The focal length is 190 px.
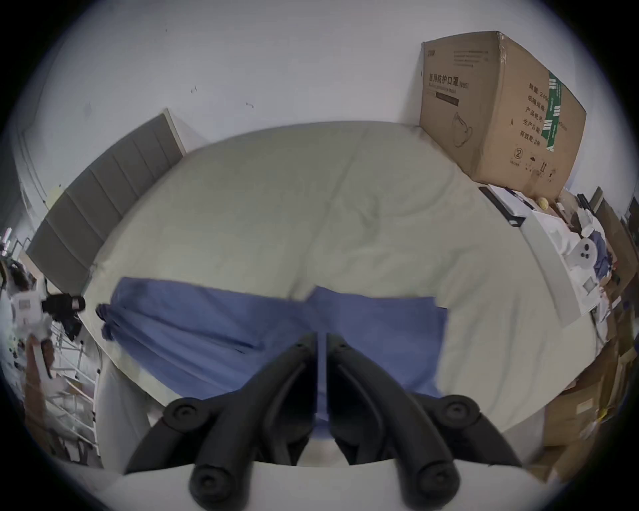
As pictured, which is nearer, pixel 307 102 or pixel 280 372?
pixel 280 372

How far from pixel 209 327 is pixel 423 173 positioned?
58.9cm

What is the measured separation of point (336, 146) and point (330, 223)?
0.389 meters

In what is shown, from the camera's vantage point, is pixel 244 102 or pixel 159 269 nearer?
pixel 159 269

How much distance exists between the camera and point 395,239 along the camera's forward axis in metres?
0.307

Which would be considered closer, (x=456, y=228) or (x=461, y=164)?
(x=456, y=228)

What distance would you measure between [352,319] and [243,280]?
0.179 m

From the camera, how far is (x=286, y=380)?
5.8 cm

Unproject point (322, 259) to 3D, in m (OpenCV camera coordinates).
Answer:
(0.005, 0.006, 0.296)

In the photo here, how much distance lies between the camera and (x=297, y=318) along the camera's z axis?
0.790 ft

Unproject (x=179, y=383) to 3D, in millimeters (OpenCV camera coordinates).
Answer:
(-198, 180, 179)

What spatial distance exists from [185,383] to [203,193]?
51.3cm

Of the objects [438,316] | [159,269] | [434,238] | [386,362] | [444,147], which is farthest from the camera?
[444,147]

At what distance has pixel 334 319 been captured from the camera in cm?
23.4

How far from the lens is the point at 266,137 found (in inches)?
29.37

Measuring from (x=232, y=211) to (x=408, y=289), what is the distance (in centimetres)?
39.5

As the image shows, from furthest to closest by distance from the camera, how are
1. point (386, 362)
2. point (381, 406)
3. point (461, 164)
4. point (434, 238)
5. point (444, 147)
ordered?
point (444, 147) → point (461, 164) → point (434, 238) → point (386, 362) → point (381, 406)

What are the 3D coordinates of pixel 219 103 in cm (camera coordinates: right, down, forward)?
(-57.2, -87.5, 75.1)

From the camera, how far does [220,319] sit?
24.5cm

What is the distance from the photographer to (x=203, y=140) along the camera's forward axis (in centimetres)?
93.6

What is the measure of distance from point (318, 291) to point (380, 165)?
401 mm

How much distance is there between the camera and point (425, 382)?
17.0 cm

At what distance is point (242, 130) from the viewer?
90.3 cm
